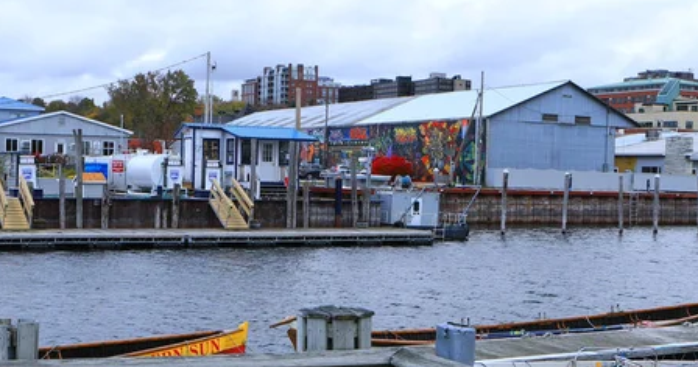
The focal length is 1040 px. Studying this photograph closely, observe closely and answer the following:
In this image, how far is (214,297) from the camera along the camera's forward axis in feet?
117

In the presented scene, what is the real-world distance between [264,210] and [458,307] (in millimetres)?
23344

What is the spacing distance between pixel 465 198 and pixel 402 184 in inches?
297

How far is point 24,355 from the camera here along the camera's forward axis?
10353 mm

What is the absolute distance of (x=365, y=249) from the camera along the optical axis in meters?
53.4

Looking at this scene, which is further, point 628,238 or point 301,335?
point 628,238

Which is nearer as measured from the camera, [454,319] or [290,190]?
[454,319]

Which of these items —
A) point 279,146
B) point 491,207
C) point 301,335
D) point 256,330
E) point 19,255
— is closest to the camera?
point 301,335

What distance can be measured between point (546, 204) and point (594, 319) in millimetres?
56366

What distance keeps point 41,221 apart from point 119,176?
1363 centimetres

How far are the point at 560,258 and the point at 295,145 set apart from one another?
15.7m

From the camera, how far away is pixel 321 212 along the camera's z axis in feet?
199

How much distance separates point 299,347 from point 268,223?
46410 millimetres

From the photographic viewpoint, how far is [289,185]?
57380mm

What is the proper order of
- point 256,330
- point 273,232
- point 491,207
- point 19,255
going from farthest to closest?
point 491,207 > point 273,232 > point 19,255 > point 256,330

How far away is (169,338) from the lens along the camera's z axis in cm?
1898

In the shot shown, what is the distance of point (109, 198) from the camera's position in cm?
5290

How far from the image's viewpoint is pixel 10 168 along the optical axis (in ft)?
214

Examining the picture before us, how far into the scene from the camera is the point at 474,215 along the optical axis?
2968 inches

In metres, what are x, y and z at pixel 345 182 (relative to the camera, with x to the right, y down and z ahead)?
(-0.27, -0.05, 72.76)

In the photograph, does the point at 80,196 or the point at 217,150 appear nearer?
the point at 80,196

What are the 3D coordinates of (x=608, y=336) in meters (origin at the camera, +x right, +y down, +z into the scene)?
(5.29, 3.13, 21.20)

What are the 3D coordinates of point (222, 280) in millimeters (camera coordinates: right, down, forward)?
(-4882, 3744, 39832)
